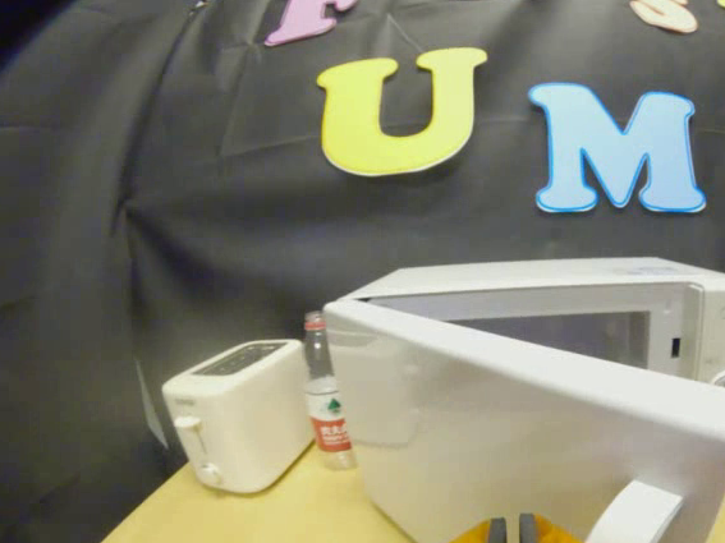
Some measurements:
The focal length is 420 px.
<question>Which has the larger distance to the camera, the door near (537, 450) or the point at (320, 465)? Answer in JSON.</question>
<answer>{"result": "point at (320, 465)"}</answer>
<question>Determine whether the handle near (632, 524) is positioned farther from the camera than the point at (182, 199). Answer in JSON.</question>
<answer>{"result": false}</answer>
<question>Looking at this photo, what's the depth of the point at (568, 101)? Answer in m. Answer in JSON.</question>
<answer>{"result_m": 0.728}</answer>
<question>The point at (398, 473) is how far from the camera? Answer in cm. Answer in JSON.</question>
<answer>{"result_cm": 29.1}</answer>
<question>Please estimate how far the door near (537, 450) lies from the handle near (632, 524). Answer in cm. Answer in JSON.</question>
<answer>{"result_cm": 6.0}</answer>
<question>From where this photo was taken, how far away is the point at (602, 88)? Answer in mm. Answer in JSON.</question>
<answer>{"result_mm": 708}</answer>
